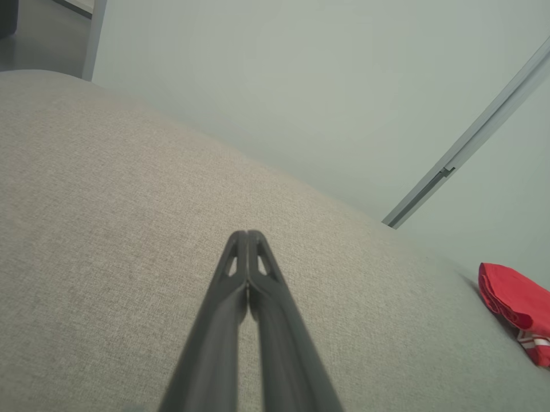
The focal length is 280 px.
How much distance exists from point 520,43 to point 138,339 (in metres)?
0.977

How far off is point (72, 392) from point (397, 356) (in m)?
0.280

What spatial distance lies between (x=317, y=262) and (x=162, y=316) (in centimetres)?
19.1

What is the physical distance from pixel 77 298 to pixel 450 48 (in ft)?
2.881

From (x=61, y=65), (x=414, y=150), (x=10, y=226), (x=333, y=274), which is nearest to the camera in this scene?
(x=10, y=226)

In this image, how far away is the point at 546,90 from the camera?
2.456 feet

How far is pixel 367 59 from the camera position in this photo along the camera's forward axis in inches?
27.77

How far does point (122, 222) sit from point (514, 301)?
63.4 cm

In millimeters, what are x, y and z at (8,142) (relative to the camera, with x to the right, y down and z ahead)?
(-254, -62, 243)

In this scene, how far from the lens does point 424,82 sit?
0.736m

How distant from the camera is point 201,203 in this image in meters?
0.310

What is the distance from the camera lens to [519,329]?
493mm

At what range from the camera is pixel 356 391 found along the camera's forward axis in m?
0.234

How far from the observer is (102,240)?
214 mm

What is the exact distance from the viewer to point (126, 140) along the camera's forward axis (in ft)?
1.114

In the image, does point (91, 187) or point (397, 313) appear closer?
point (91, 187)

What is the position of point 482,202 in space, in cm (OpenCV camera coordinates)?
(63.9, -0.9, 90.4)

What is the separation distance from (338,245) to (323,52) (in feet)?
1.706

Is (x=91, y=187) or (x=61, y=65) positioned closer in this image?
(x=91, y=187)

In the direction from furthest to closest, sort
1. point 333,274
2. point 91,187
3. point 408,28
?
point 408,28
point 333,274
point 91,187

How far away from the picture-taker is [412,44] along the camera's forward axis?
694mm

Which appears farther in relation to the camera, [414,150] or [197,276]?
[414,150]

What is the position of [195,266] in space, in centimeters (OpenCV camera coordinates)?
(-7.0, 5.3, 24.1)
